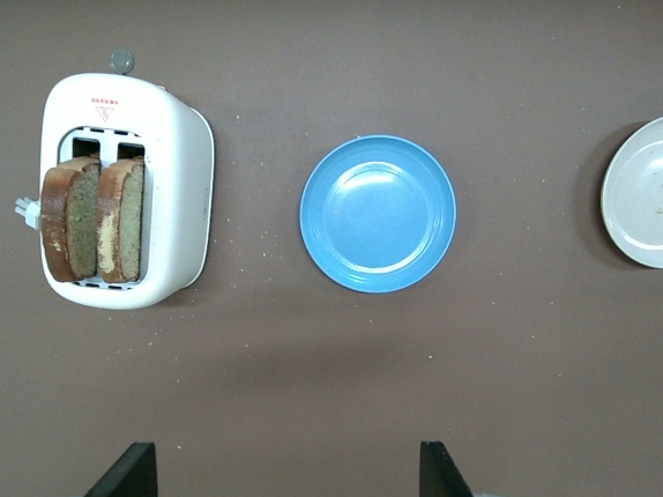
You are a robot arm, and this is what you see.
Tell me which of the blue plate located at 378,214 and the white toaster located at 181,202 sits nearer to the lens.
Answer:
white toaster
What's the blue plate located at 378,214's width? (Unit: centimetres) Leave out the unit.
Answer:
20.0
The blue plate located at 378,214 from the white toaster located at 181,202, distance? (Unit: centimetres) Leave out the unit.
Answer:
25.7
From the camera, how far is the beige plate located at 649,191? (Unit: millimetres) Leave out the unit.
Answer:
587
